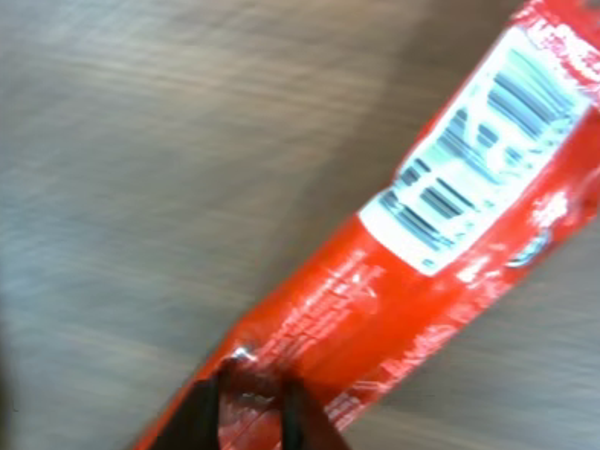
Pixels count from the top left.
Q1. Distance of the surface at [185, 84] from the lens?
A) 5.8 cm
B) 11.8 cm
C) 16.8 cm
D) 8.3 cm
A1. D) 8.3 cm

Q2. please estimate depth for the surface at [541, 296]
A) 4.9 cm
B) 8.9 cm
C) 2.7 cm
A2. B) 8.9 cm

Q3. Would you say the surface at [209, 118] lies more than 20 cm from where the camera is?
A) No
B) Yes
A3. A) No

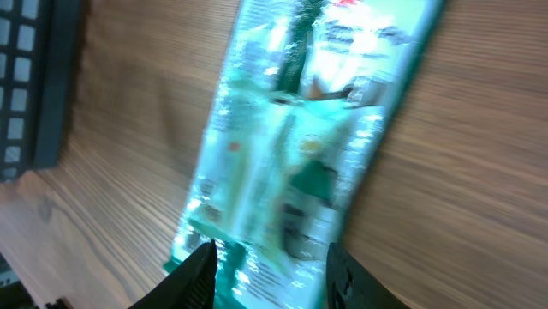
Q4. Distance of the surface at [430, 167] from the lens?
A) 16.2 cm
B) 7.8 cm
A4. A) 16.2 cm

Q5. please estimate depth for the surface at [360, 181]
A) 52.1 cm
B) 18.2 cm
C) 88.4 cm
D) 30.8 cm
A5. B) 18.2 cm

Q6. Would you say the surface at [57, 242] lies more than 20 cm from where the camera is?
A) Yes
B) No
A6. A) Yes

